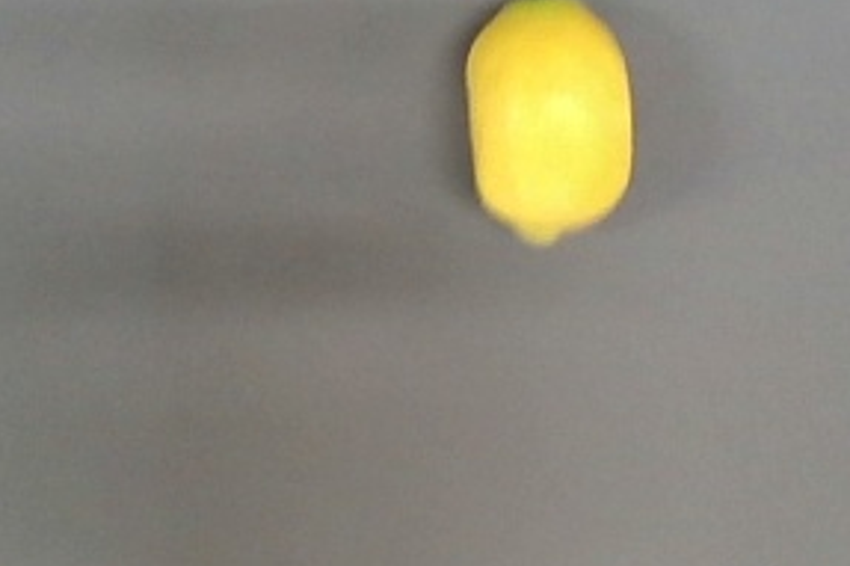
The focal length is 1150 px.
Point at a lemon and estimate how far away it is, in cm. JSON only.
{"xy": [546, 72], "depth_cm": 39.2}
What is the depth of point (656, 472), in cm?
48.8
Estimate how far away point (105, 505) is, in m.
0.51
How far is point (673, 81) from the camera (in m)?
0.44
